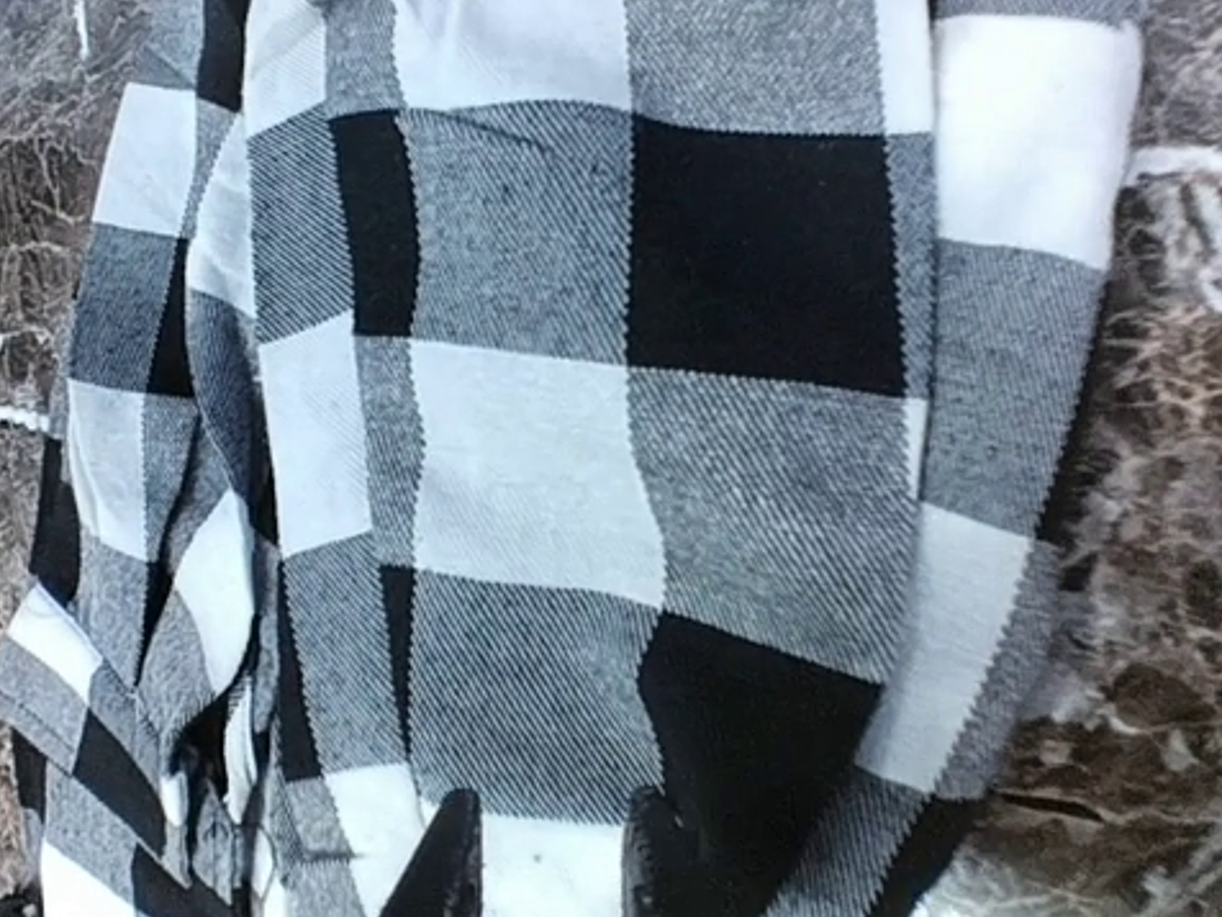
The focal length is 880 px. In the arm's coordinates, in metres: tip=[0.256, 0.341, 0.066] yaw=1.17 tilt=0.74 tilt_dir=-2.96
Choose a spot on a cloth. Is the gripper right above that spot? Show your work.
Cloth: at (599, 258)
Spot straight below the gripper: (552, 822)
Gap right in the picture ≈ -0.004 m
Gap up in the picture ≈ 0.074 m
Picture right, in the arm's axes = (cos(yaw), sin(yaw)) = (cos(1.17), sin(1.17)) = (0.390, 0.921)
Picture up, in the arm's axes = (-sin(yaw), cos(yaw)) = (-0.921, 0.390)
Move = gap right · picture right + gap up · picture up = -0.004 · (0.390, 0.921) + 0.074 · (-0.921, 0.390) = (-0.070, 0.025) m
Target = tip + move = (0.256, 0.341) + (-0.070, 0.025) = (0.186, 0.366) m
Length of the move = √((-0.070)² + 0.025²) = 0.074 m
Lined up (within 0.02 m)? 0.074 ≥ 0.02, so no
